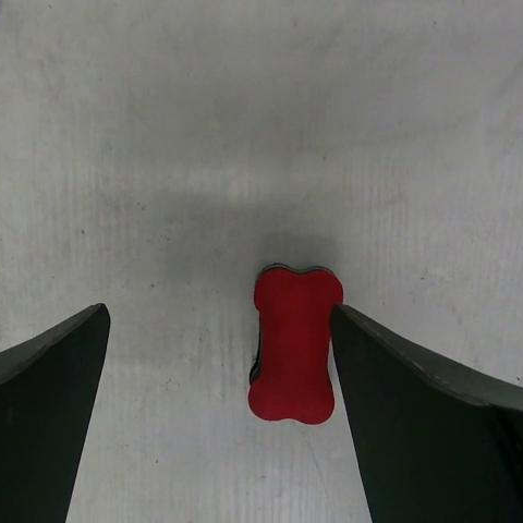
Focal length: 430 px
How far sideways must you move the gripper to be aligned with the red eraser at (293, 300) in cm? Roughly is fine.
3 centimeters to the right
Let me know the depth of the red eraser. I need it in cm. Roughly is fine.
about 18 centimeters
